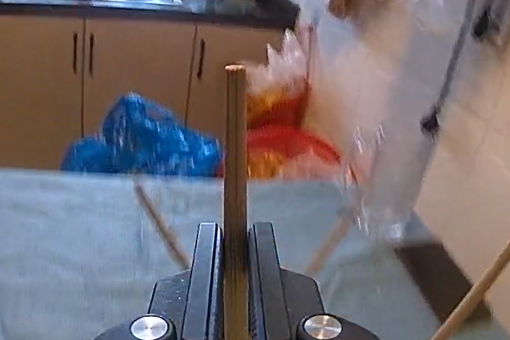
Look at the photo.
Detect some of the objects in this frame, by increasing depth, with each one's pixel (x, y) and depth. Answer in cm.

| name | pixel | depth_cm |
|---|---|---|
| blue plastic bag | [139, 135] | 100.5 |
| clear plastic bag | [277, 90] | 136.2 |

